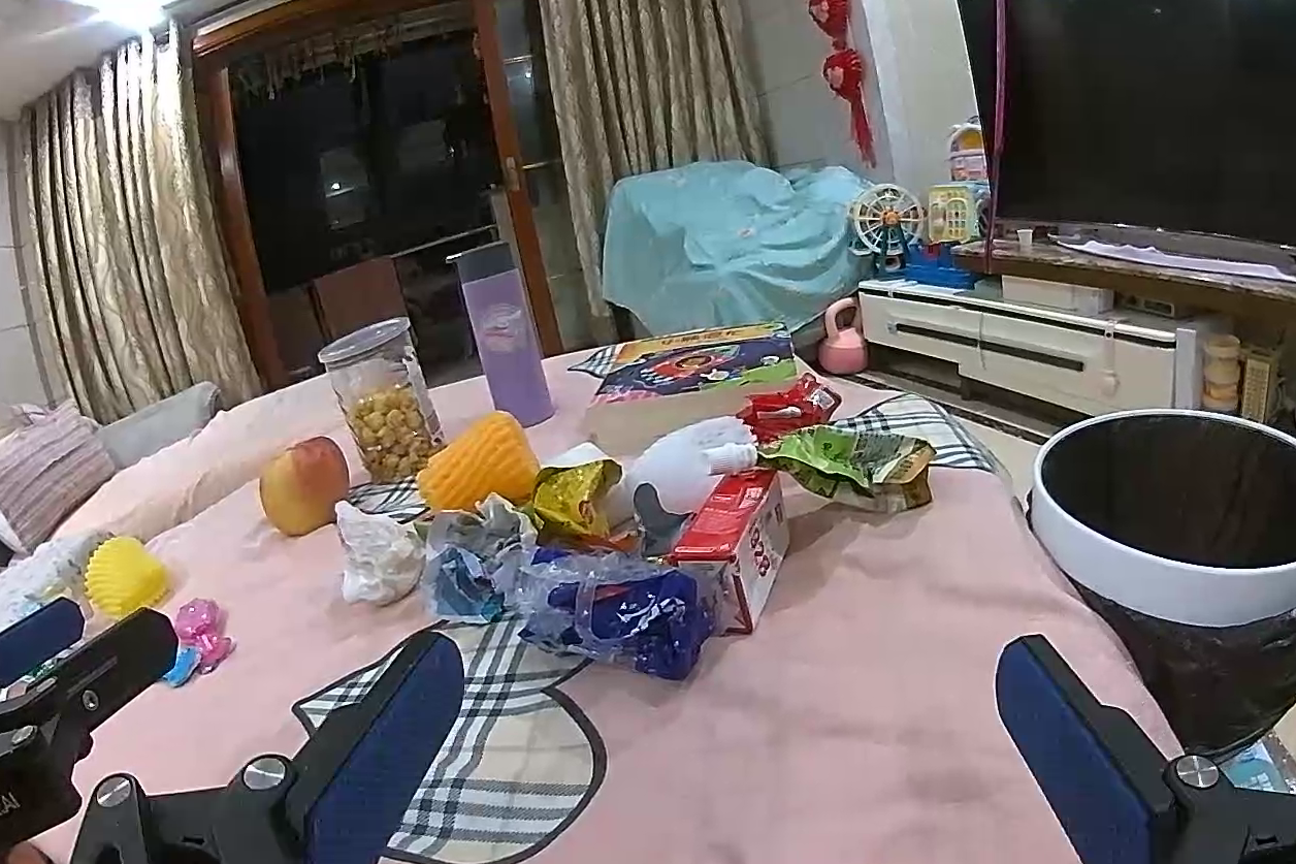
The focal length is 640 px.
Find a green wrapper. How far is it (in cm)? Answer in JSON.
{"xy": [877, 473], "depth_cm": 35.8}
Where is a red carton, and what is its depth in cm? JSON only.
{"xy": [740, 534], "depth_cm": 29.3}
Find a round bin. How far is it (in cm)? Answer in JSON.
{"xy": [1209, 519], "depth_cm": 34.5}
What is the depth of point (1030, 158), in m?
1.414
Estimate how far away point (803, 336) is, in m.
2.081
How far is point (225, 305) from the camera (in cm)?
193.3
